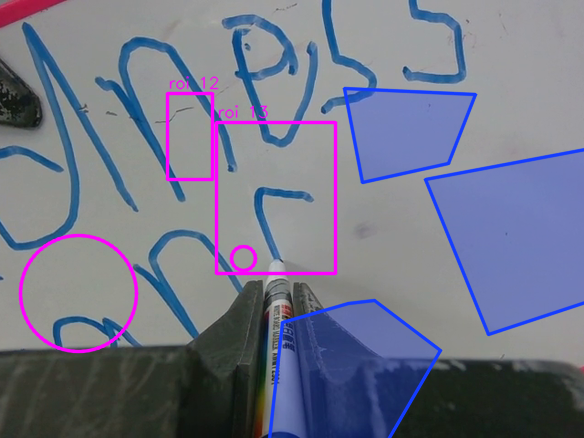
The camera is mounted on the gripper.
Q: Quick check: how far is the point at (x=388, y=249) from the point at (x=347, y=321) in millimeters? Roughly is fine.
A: The 3D distance between the point at (x=388, y=249) and the point at (x=347, y=321) comes to 44 mm.
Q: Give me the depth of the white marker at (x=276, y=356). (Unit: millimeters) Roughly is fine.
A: The white marker at (x=276, y=356) is at a depth of 78 mm.
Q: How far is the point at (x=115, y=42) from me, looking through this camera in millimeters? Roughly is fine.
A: In camera coordinates, the point at (x=115, y=42) has a depth of 139 mm.
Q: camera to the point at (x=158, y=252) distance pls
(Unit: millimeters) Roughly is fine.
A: The depth of the point at (x=158, y=252) is 173 mm.
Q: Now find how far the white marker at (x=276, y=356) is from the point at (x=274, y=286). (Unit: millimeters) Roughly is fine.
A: The point at (x=274, y=286) and the white marker at (x=276, y=356) are 56 mm apart.
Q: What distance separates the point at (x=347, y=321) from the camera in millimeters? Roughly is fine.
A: The point at (x=347, y=321) is at a depth of 200 mm.
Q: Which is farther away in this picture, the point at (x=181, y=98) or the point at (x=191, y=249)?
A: In this photo, of the point at (x=181, y=98) and the point at (x=191, y=249), the more distant one is the point at (x=191, y=249).
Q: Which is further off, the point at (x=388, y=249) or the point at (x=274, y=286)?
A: Checking the point at (x=388, y=249) against the point at (x=274, y=286), the farther from the camera turns out to be the point at (x=388, y=249).
